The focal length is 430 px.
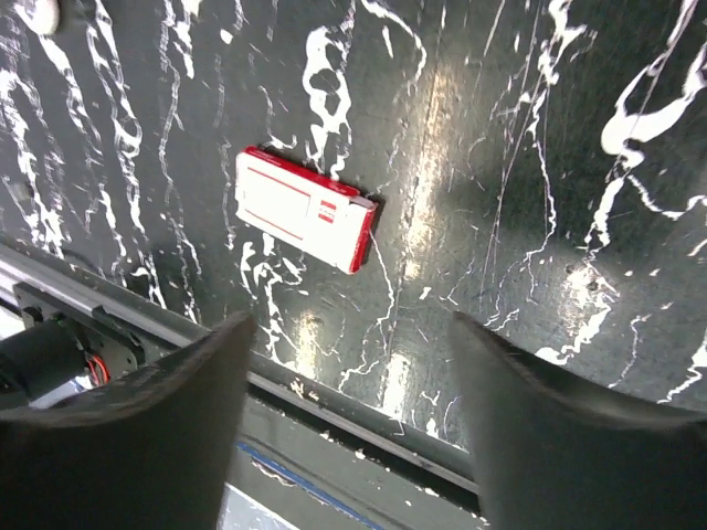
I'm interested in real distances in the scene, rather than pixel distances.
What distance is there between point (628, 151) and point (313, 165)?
138mm

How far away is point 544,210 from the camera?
0.571 ft

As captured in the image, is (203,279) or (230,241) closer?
(230,241)

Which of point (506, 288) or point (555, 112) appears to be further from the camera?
point (506, 288)

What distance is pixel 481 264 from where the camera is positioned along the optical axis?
0.196 metres

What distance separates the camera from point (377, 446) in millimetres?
288

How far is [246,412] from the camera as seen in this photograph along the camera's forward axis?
1.108 feet

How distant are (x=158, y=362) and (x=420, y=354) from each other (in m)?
0.157

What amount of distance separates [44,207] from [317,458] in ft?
1.049

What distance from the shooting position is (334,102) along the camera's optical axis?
0.202 metres

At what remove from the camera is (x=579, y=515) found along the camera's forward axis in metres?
0.069

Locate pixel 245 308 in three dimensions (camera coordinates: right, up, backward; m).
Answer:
(-0.075, -0.026, -0.291)

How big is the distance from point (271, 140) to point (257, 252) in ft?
0.229

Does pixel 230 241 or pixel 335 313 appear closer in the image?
pixel 335 313

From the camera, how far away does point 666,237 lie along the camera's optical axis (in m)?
0.157

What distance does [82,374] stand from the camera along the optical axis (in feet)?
1.389

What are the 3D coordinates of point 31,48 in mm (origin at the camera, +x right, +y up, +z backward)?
(-229, 156, -301)

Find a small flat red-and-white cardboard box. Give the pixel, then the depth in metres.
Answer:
(304,211), 0.223 metres
